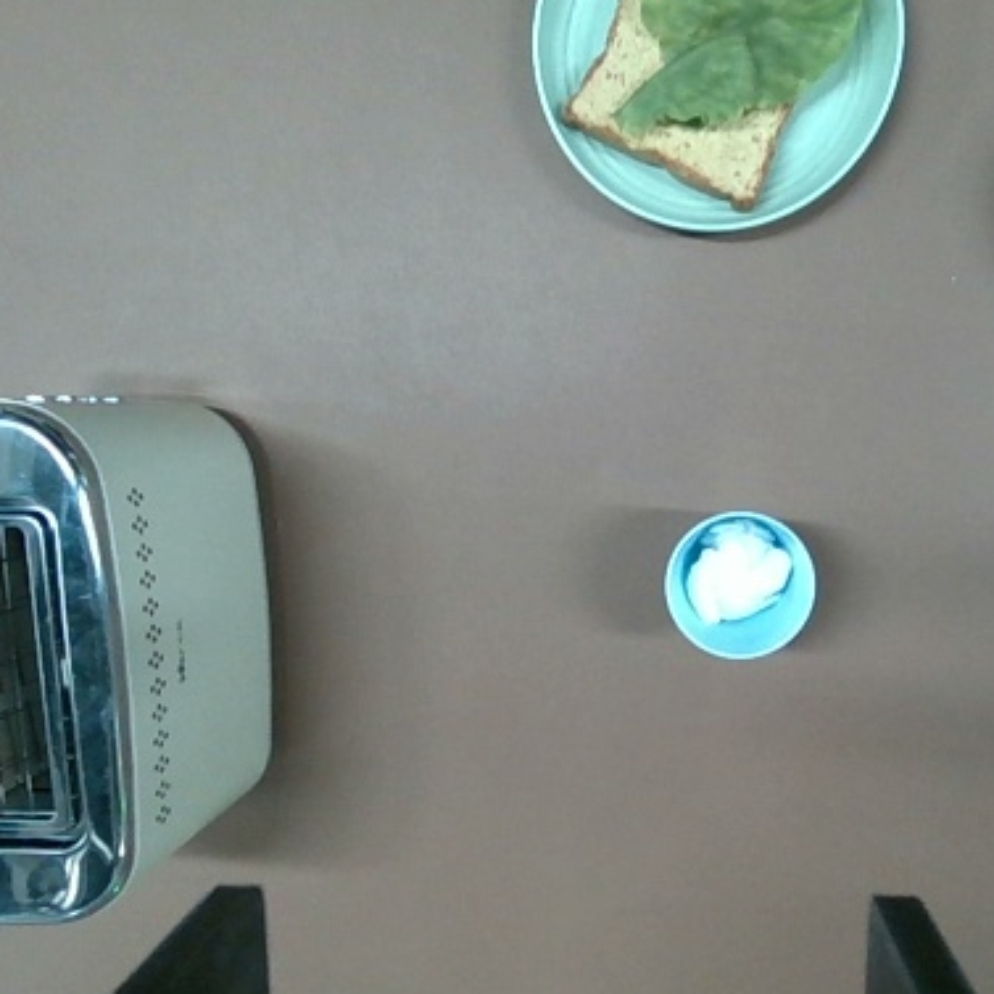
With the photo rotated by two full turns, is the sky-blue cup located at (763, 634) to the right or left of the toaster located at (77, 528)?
right

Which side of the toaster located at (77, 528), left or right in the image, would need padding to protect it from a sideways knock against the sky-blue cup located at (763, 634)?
right

